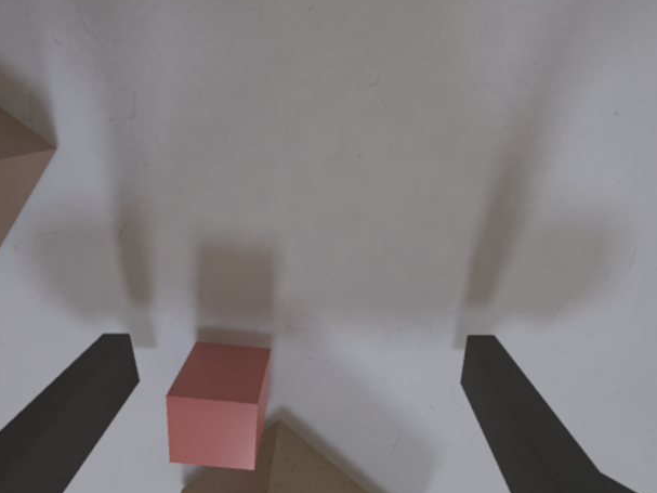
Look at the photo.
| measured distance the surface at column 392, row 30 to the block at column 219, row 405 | 4.3 inches. |
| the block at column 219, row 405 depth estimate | 4.2 inches. |
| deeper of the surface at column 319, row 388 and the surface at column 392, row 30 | The surface at column 319, row 388. |
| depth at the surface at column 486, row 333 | 5.0 inches. |
